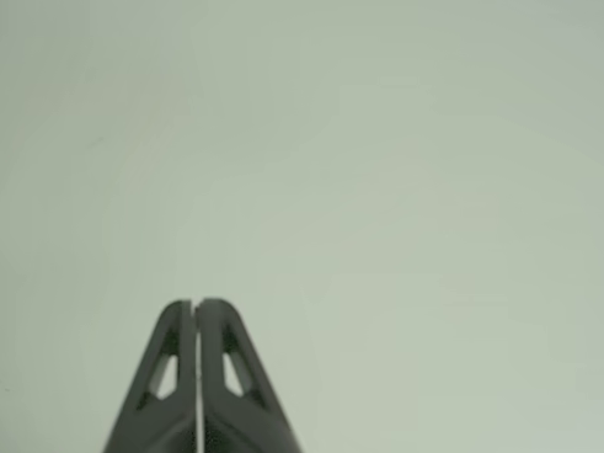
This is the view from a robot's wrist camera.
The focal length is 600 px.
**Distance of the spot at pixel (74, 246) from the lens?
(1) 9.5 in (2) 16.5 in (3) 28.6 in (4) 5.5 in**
(3)

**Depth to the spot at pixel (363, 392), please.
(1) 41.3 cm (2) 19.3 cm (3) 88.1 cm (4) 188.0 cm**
(3)

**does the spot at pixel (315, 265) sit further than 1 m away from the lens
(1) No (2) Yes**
(1)

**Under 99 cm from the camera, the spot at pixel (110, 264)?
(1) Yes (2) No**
(1)

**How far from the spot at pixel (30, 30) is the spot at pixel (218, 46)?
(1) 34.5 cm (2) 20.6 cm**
(2)

